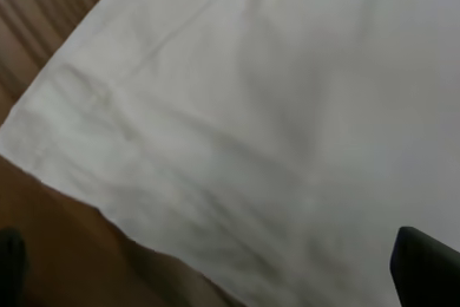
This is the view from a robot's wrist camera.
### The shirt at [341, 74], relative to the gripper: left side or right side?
Right.

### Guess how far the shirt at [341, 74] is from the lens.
19.6cm.

